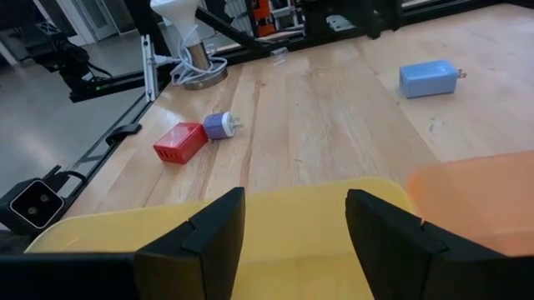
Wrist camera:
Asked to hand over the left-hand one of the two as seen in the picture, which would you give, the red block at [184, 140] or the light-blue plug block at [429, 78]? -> The red block.
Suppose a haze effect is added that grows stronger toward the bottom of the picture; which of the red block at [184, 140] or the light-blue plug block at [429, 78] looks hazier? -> The red block.
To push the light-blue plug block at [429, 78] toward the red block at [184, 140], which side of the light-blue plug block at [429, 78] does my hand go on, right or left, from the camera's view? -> Right.
